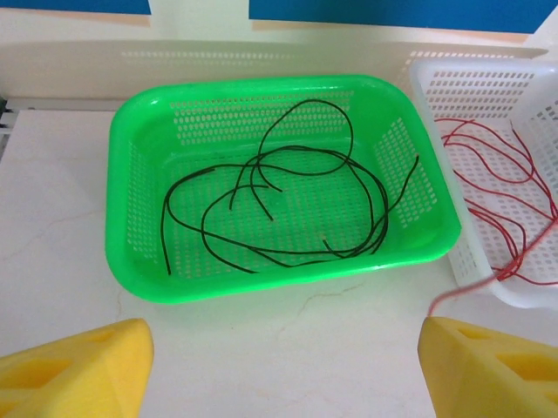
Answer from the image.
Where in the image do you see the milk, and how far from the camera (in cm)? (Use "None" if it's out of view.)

None

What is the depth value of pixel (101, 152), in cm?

47.9

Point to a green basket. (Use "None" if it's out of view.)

(261, 283)

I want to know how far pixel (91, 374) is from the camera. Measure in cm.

6.7

